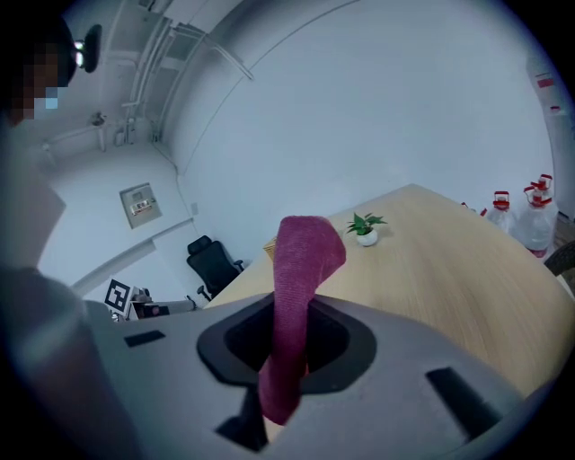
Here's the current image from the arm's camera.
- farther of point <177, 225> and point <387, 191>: point <177, 225>
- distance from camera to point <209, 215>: 5.8 feet
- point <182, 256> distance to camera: 5.4 feet
